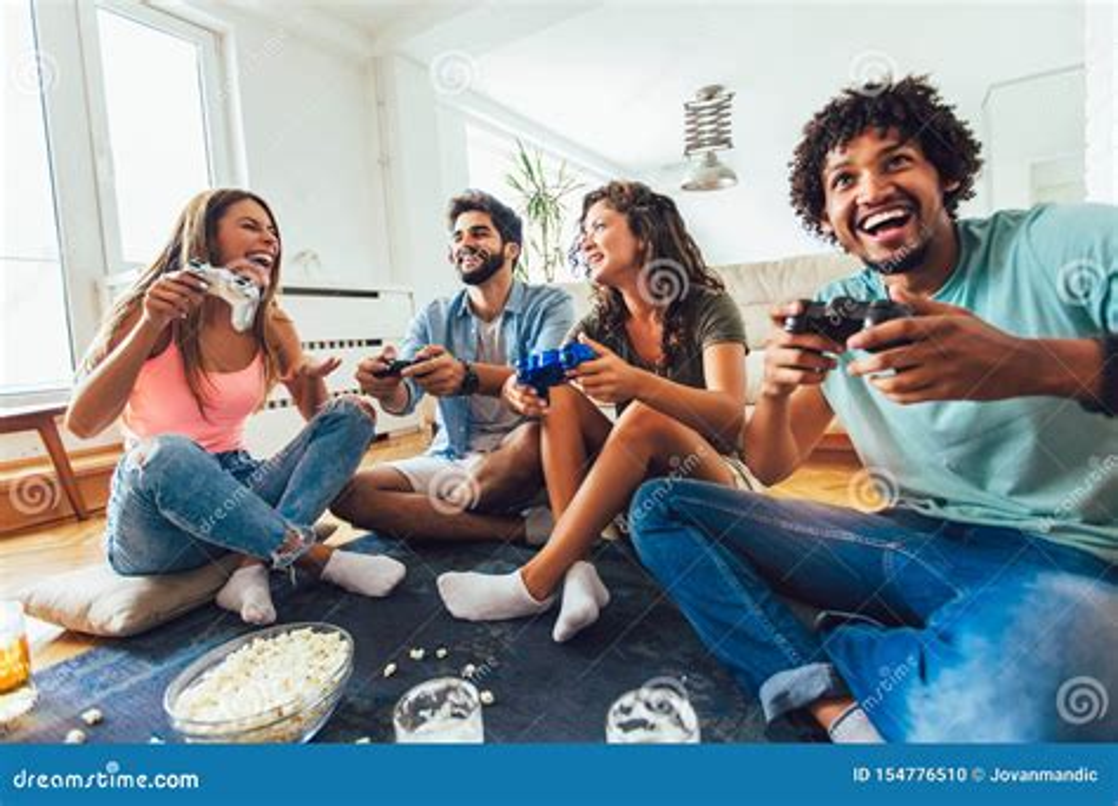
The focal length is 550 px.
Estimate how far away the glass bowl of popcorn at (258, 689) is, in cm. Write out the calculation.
Edge pixels: (168, 685), (346, 684)
Real size ≈ 19.5 cm
Size in the image = √((346 − 168)² + (685 − 684)²) = 178 px
Depth = focal length × real size ÷ size in the image = 550 × 19.5 ÷ 178 = 60.3 cm
